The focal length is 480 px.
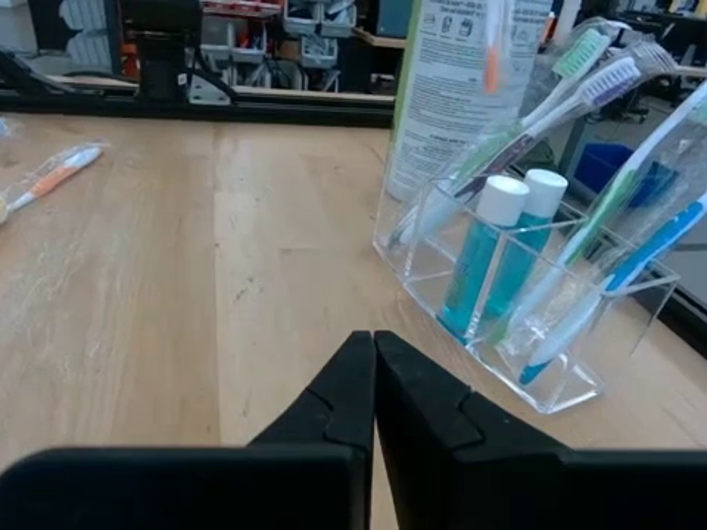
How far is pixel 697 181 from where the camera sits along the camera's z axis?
0.761ft

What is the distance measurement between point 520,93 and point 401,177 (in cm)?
11.8

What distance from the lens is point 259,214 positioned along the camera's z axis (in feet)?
1.314

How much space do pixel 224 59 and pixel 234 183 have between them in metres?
1.810

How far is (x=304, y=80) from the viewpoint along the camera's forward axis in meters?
2.178

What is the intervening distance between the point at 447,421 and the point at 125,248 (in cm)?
31.8

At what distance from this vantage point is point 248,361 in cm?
25.5

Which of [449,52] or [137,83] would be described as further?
[137,83]

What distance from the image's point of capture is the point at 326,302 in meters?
0.309

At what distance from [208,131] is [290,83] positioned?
1774mm

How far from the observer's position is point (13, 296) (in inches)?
10.63

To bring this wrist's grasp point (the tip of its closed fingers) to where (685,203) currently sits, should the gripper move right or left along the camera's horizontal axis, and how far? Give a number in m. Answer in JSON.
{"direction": "right", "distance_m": 0.150}

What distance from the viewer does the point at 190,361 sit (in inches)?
9.78

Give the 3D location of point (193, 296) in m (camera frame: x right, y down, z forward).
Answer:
(-0.100, 0.020, 0.294)

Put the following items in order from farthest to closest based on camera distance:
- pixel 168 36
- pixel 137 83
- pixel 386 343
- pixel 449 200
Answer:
pixel 137 83, pixel 168 36, pixel 449 200, pixel 386 343

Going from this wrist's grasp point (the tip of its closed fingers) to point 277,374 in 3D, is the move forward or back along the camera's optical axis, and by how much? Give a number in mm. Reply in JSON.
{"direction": "forward", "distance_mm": 141}

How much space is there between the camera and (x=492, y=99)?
383 mm

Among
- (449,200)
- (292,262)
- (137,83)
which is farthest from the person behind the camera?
(137,83)

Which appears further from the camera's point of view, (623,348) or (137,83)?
(137,83)

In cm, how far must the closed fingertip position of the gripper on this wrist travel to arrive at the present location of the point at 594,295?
16.4

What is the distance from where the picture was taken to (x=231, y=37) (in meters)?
2.007

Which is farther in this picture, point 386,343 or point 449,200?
point 449,200

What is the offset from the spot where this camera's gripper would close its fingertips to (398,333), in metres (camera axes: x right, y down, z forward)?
(0.023, 0.023, 0.184)

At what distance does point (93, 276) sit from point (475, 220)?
0.238 m

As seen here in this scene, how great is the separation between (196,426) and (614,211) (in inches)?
9.38

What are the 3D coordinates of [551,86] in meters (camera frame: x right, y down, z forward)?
(0.123, -0.112, 0.305)

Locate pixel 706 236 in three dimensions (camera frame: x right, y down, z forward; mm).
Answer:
(1906, -155, 2689)
